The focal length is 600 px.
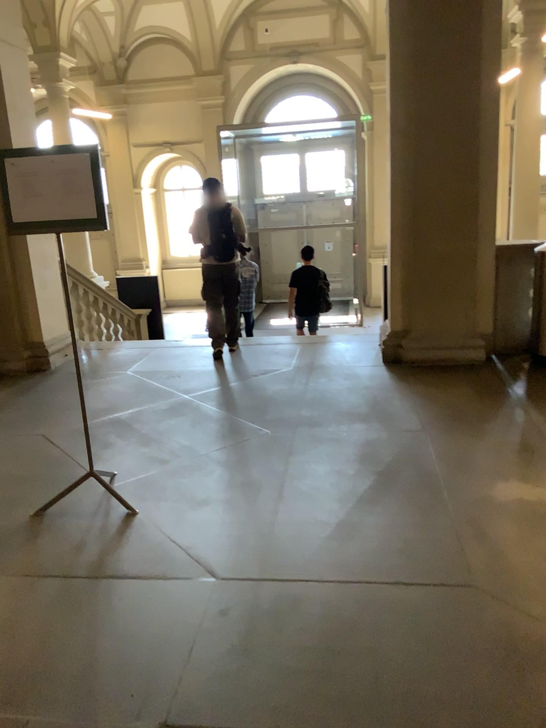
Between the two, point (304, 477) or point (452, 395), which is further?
point (452, 395)

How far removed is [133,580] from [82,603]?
0.73ft

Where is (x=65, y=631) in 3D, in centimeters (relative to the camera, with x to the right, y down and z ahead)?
(-76, 102, 223)

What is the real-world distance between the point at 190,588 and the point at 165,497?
84 cm

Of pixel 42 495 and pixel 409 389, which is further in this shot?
pixel 409 389

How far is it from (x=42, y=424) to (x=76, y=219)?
1.99 meters

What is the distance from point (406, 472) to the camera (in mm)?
3336

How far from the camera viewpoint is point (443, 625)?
6.99 ft

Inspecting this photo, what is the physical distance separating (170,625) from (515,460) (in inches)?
85.6

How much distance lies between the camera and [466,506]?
2941 millimetres

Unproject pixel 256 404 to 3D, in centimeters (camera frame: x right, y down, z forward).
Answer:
(-12, 37, 464)

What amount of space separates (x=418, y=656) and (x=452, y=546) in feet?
2.34

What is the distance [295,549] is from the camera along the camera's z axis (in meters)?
2.65

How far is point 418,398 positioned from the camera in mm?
4578

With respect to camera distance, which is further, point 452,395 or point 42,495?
point 452,395

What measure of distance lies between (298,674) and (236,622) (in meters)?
0.34

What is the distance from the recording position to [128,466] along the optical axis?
143 inches

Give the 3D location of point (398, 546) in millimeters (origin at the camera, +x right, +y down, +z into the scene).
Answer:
(553, 832, 2633)

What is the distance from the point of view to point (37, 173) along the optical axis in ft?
9.49

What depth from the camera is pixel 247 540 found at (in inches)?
108

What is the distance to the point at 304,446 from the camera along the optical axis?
12.4 ft
